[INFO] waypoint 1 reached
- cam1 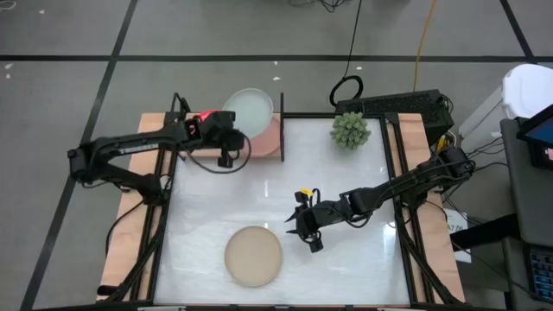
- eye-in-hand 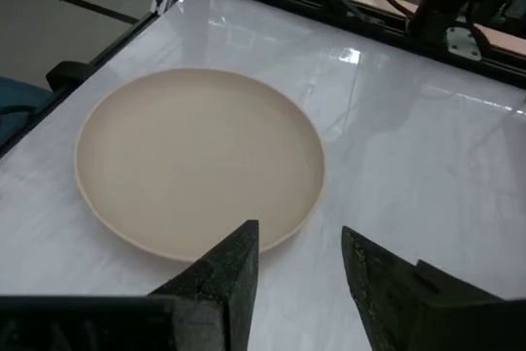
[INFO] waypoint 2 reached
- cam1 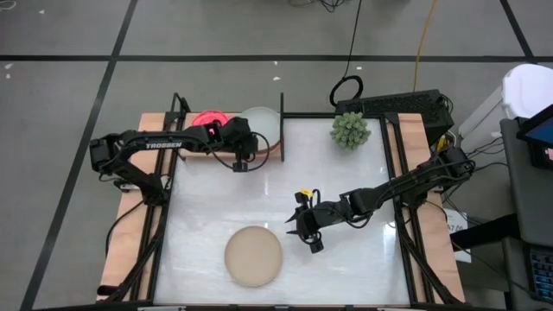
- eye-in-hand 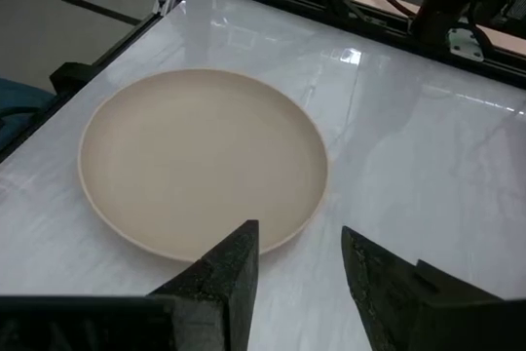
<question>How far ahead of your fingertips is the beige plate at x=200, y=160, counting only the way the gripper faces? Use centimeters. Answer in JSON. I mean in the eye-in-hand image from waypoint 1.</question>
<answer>{"estimate_cm": 16.5}</answer>
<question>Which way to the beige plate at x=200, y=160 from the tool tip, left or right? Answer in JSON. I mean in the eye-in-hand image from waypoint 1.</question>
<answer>{"estimate": "left"}</answer>
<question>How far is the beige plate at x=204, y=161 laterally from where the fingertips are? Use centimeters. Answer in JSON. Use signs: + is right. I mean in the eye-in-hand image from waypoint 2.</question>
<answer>{"right_cm": -6.4}</answer>
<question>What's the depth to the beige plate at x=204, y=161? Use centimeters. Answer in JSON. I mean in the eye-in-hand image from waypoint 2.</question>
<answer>{"estimate_cm": 27.5}</answer>
